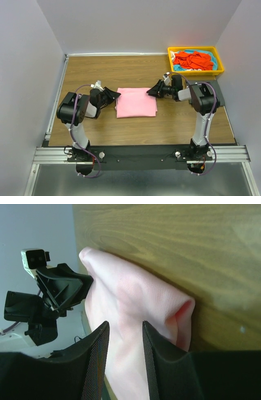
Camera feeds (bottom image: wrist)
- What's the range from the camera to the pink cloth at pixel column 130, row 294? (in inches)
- It's about 6.2 in away.
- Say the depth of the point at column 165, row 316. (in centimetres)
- It's roughly 10.7 cm from the lens.
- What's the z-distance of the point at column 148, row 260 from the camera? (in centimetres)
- 14.4 cm from the camera.
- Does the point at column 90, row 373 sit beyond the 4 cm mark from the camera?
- yep
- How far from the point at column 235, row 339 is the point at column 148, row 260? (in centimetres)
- About 9.4 cm apart.
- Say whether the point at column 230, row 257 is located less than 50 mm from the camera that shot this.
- nope
